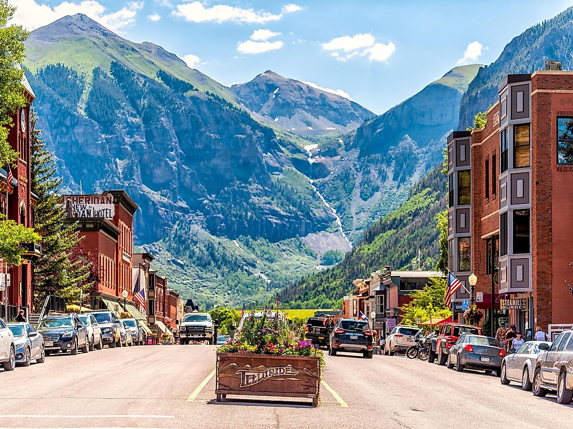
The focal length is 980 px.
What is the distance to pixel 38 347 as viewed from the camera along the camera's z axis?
36087 millimetres

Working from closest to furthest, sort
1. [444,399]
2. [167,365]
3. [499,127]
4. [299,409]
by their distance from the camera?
[299,409] < [444,399] < [167,365] < [499,127]

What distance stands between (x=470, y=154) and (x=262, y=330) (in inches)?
1621

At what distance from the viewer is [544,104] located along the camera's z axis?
147ft

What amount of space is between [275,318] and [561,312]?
89.3 feet

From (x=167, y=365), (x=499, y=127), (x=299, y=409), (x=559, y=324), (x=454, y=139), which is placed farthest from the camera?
(x=454, y=139)

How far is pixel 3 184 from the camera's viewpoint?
5414 centimetres

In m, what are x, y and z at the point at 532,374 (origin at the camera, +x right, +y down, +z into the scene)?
(6.87, 4.49, 27.38)

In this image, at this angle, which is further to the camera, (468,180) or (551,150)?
(468,180)

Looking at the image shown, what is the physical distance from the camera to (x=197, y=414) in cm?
1766

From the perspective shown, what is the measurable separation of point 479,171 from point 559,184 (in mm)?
13807

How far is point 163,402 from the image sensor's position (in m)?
19.9

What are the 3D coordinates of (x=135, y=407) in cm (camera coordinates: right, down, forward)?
(-287, 368, 1859)

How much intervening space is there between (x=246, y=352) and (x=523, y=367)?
470 inches

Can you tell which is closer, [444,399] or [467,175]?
[444,399]

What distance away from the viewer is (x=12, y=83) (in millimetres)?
46397

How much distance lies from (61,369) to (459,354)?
15432 millimetres

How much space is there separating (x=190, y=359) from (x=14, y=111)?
18.4 metres

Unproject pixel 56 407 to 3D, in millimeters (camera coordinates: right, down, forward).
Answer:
(-4349, 3656, 18528)

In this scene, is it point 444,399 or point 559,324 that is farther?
point 559,324

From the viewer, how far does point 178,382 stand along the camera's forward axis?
26060 mm

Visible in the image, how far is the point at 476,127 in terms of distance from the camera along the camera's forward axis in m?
68.8

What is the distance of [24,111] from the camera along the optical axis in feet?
197
